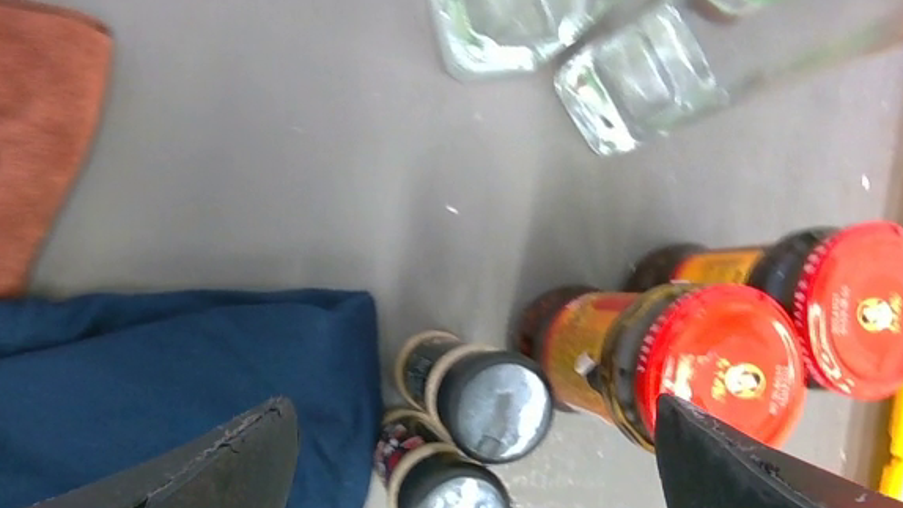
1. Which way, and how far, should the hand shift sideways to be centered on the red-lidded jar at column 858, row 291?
14.0 cm right
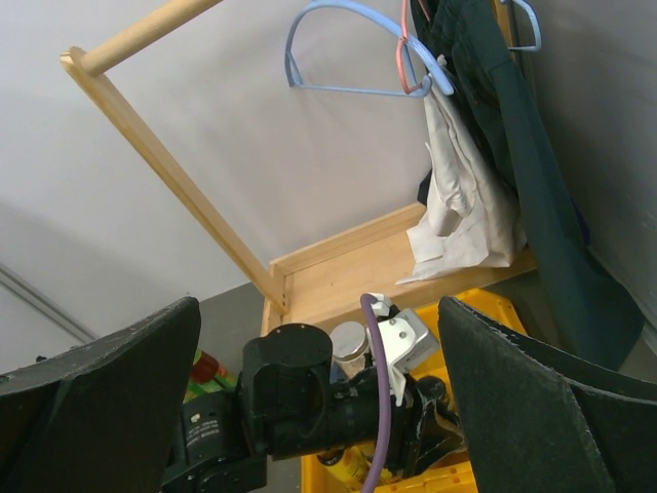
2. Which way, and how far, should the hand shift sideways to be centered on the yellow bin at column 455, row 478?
14.8 cm right
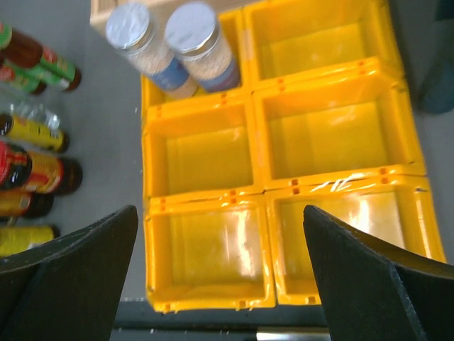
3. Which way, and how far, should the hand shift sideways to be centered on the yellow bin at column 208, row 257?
2.1 cm left
